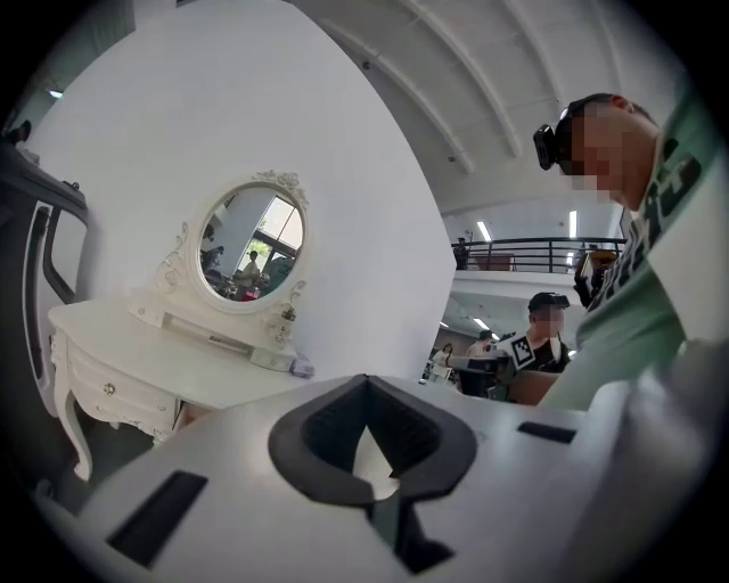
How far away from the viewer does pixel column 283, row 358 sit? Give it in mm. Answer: 664mm
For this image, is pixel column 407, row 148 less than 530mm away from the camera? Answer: no
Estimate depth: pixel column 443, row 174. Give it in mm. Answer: 4457mm
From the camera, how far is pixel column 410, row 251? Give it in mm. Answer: 1283mm
